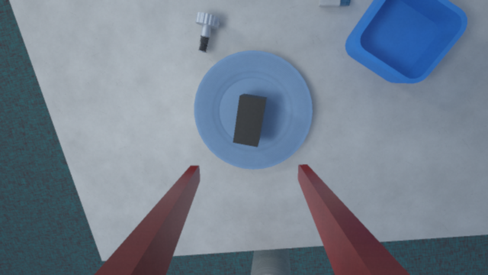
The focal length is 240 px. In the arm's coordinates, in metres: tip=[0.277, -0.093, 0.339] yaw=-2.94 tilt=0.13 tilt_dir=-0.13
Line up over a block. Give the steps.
Block: at (249, 119)
Spot straight below the gripper: (267, 112)
Error right in the image ~ -0.025 m
Error up in the image ~ -0.004 m
Image right, in the arm's axes = (cos(yaw), sin(yaw)) = (cos(-2.94), sin(-2.94)) = (-0.980, -0.200)
Image up, in the arm's axes = (-sin(yaw), cos(yaw)) = (0.200, -0.980)
Move = error right * image right + error up * image up = -0.025 * (-0.980, -0.200) + (-0.004) * (0.200, -0.980) = (0.024, 0.009) m
Target = tip + move = (0.277, -0.093) + (0.024, 0.009) = (0.301, -0.084) m
Length of the move = sqrt(0.024**2 + 0.009**2) = 0.026 m
Already lined up (within 0.02 m)? 0.026 >= 0.02, so no
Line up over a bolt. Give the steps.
Bolt: at (207, 26)
Spot straight below the gripper: (267, 112)
Error right in the image ~ -0.097 m
Error up in the image ~ 0.143 m
Image right, in the arm's axes = (cos(yaw), sin(yaw)) = (cos(-2.94), sin(-2.94)) = (-0.980, -0.200)
Image up, in the arm's axes = (-sin(yaw), cos(yaw)) = (0.200, -0.980)
Move = error right * image right + error up * image up = -0.097 * (-0.980, -0.200) + 0.143 * (0.200, -0.980) = (0.124, -0.121) m
Target = tip + move = (0.277, -0.093) + (0.124, -0.121) = (0.401, -0.214) m
Length of the move = sqrt(0.124**2 + (-0.121)**2) = 0.173 m
Already lined up (within 0.02 m)? 0.173 >= 0.02, so no
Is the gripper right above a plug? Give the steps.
Plug: at (333, 3)
Spot straight below the gripper: (267, 112)
Error right in the image ~ 0.101 m
Error up in the image ~ 0.169 m
Image right, in the arm's axes = (cos(yaw), sin(yaw)) = (cos(-2.94), sin(-2.94)) = (-0.980, -0.200)
Image up, in the arm's axes = (-sin(yaw), cos(yaw)) = (0.200, -0.980)
Move = error right * image right + error up * image up = 0.101 * (-0.980, -0.200) + 0.169 * (0.200, -0.980) = (-0.065, -0.186) m
Target = tip + move = (0.277, -0.093) + (-0.065, -0.186) = (0.212, -0.279) m
Length of the move = sqrt((-0.065)**2 + (-0.186)**2) = 0.197 m
Lined up (within 0.02 m)? 0.197 >= 0.02, so no
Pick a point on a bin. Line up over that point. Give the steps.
Bin: at (406, 37)
Spot straight below the gripper: (267, 112)
Error right in the image ~ 0.216 m
Error up in the image ~ 0.118 m
Image right, in the arm's axes = (cos(yaw), sin(yaw)) = (cos(-2.94), sin(-2.94)) = (-0.980, -0.200)
Image up, in the arm's axes = (-sin(yaw), cos(yaw)) = (0.200, -0.980)
Move = error right * image right + error up * image up = 0.216 * (-0.980, -0.200) + 0.118 * (0.200, -0.980) = (-0.188, -0.159) m
Target = tip + move = (0.277, -0.093) + (-0.188, -0.159) = (0.089, -0.252) m
Length of the move = sqrt((-0.188)**2 + (-0.159)**2) = 0.246 m
Already lined up (within 0.02 m)? 0.246 >= 0.02, so no
